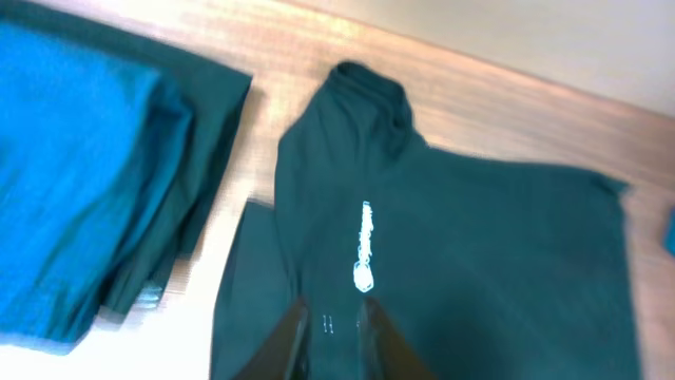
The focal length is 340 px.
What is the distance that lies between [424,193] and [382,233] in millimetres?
80

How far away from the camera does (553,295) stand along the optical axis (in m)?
0.474

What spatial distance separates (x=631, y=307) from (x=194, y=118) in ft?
2.132

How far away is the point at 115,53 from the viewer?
0.305 metres

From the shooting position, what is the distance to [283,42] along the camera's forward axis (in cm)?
42.8

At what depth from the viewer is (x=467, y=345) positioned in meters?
0.429

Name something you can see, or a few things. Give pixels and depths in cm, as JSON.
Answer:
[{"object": "shirt", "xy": [454, 243], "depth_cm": 44.8}]

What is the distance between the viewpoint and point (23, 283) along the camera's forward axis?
0.805 feet

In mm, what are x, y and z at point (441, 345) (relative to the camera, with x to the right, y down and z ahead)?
(127, 191, 420)

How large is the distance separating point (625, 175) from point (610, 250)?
130mm

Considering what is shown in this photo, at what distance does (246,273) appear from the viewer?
14.22 inches

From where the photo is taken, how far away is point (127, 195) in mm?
273

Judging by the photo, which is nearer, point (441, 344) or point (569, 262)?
point (441, 344)

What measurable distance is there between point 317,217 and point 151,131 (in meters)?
0.194

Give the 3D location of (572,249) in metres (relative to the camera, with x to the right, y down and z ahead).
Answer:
(0.342, 0.086, 0.495)

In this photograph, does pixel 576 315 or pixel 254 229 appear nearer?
pixel 254 229

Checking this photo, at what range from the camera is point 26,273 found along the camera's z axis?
0.246 m

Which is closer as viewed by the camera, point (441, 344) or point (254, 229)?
point (254, 229)
